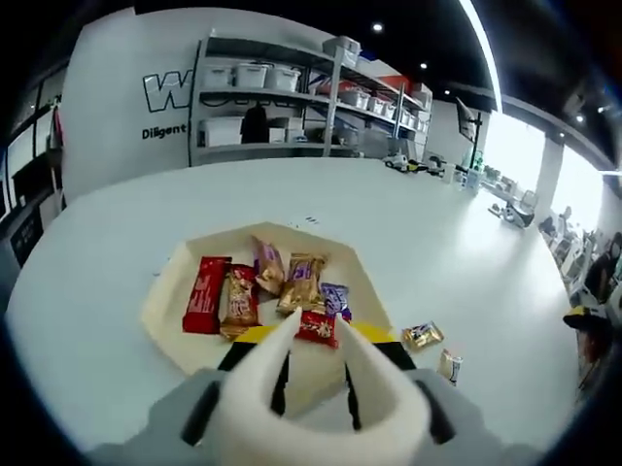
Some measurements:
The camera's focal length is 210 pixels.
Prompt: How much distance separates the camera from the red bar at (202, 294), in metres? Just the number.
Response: 0.15

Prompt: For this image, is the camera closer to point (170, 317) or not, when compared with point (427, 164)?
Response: yep

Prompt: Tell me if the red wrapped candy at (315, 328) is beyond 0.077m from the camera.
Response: yep

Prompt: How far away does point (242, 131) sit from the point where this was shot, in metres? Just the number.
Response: 1.92

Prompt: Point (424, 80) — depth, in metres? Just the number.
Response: 3.30

